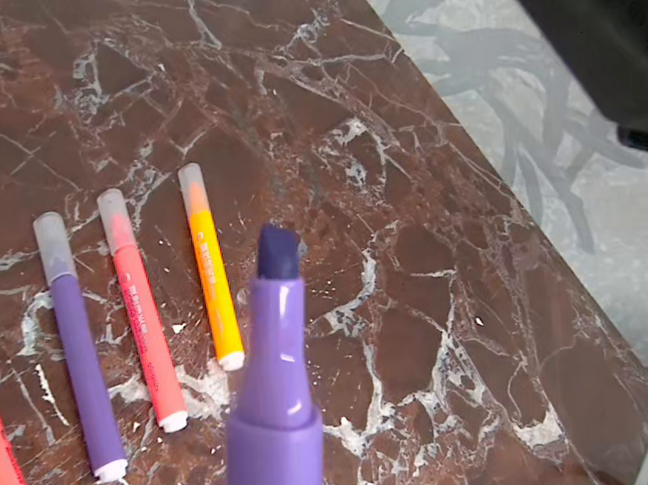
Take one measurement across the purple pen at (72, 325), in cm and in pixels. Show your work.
Physical size ≈ 13.6 cm
Edges: (43, 214), (113, 480)
Size in the image = √((113 − 43)² + (480 − 214)²) = 275 px
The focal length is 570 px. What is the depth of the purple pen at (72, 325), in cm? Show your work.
Distance = focal length × physical size ÷ size in the image = 570 × 13.6 ÷ 275 = 28.2 cm
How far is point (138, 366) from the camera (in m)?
0.30
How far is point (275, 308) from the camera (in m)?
0.07
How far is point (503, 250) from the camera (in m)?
0.55
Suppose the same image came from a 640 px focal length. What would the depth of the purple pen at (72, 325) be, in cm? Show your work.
Distance = focal length × physical size ÷ size in the image = 640 × 13.6 ÷ 275 = 31.7 cm
